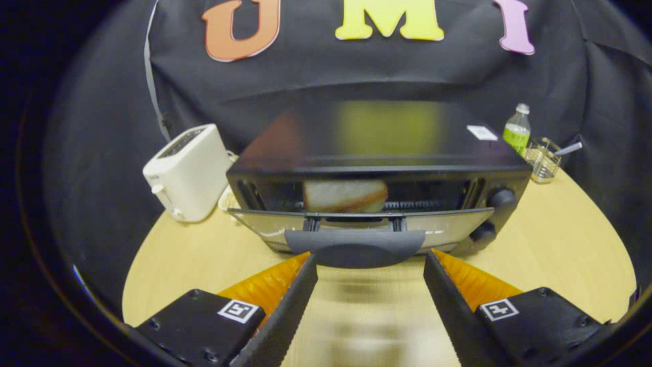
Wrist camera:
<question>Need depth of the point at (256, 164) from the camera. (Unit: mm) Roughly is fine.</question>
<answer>223 mm</answer>
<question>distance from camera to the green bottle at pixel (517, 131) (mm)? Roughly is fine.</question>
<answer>320 mm</answer>
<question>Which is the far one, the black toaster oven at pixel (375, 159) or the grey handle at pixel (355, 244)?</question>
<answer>The black toaster oven</answer>
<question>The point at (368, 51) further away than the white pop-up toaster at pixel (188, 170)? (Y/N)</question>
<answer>Y</answer>
